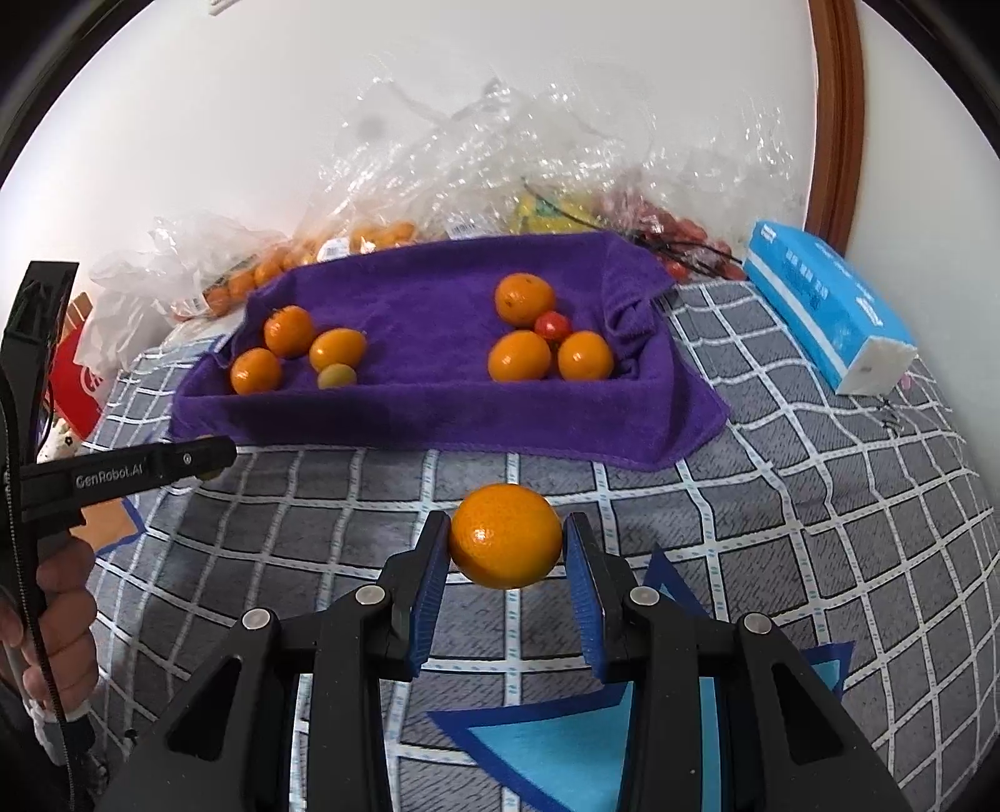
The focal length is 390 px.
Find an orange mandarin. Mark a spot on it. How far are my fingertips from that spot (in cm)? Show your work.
Where the fingertips would meet: at (510, 531), depth ≈ 12.9 cm
Orange mandarin: at (505, 538), depth ≈ 10.6 cm
Forward = object depth - fingertip depth = 10.6 - 12.9 = -2.3 cm
Right of the fingertips ≈ -0.2 cm
Down from the fingertips ≈ -0.5 cm
Distance = √(forward² + right² + down²) = √((-2.3)² + (-0.2)² + (-0.5)²) = 2.4 cm
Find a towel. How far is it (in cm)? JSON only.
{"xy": [425, 294], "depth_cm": 31.9}
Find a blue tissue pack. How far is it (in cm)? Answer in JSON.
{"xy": [825, 313], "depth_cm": 18.9}
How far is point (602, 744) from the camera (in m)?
0.097
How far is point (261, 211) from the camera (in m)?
0.414
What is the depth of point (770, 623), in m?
0.062
